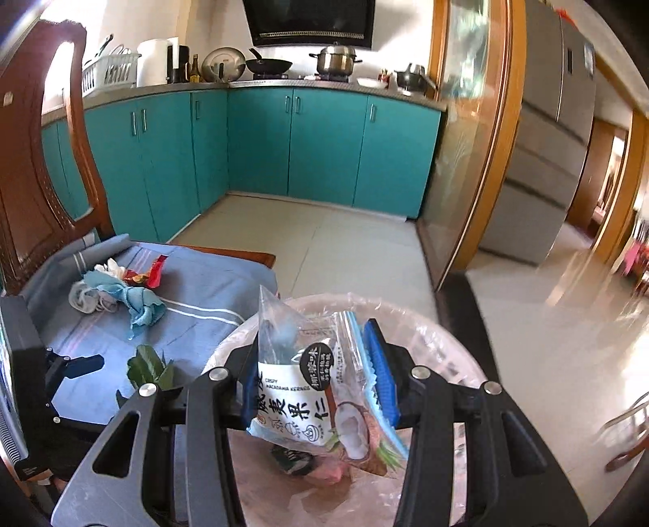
point (493, 120) or point (198, 358) in front ... Point (198, 358).
point (305, 230)/point (478, 165) closer to camera ... Point (478, 165).
point (320, 155)-point (169, 117) closer to camera ... Point (169, 117).
point (295, 211) camera range ... 1.52 metres.
